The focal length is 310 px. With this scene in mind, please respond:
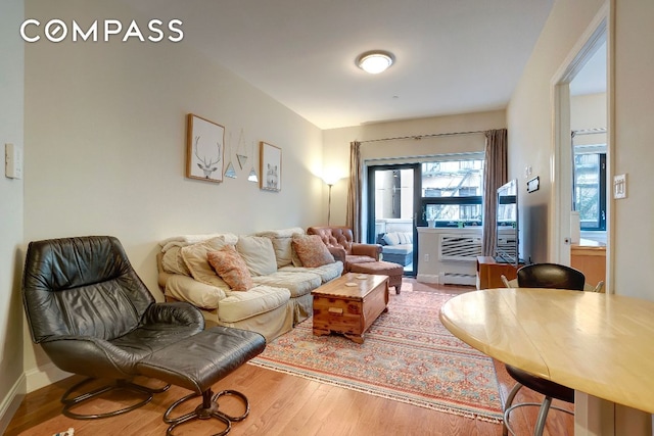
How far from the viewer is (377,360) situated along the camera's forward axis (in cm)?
230

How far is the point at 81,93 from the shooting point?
2158 millimetres

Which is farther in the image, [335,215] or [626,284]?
[335,215]

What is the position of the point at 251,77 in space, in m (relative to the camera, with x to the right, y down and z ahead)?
(-0.91, -1.70, 3.72)

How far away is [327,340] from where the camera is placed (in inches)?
105

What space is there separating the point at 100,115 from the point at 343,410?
2.61 metres

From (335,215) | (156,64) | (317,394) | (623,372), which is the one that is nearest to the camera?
(623,372)

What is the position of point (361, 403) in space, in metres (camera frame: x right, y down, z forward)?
(0.20, 1.08, 1.79)

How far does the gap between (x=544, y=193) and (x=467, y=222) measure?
7.44 ft

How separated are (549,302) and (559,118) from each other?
193 cm

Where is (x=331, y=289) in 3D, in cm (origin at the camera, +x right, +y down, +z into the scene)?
(4, 66, 285)

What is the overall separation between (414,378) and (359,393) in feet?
1.39

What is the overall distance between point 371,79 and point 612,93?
2532mm

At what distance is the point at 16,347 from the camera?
5.88 ft

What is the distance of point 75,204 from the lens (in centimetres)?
212

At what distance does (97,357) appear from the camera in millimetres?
1521

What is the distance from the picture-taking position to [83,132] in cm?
217

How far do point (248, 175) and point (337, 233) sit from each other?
1800mm

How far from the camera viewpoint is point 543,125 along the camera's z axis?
2789 millimetres

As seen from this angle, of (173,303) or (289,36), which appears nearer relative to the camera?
(173,303)

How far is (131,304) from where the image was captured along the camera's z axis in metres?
2.14

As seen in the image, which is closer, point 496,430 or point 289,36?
point 496,430

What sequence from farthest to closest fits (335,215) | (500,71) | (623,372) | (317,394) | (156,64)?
(335,215), (500,71), (156,64), (317,394), (623,372)
